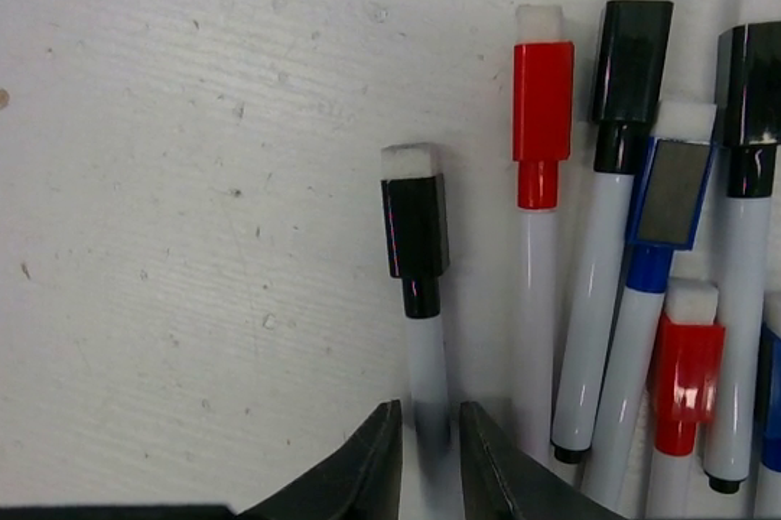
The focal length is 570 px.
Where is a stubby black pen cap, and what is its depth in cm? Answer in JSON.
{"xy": [758, 78], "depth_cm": 10.9}
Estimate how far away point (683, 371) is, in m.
0.127
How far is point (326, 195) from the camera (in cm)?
14.2
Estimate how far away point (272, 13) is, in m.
0.132
